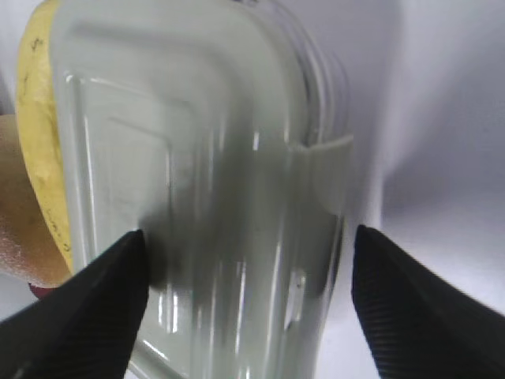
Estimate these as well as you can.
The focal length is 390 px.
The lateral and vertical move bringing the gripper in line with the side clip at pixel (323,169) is 2 centimeters right and 4 centimeters up.
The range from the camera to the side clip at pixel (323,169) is 9 centimeters.
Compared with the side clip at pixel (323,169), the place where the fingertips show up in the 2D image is lower.
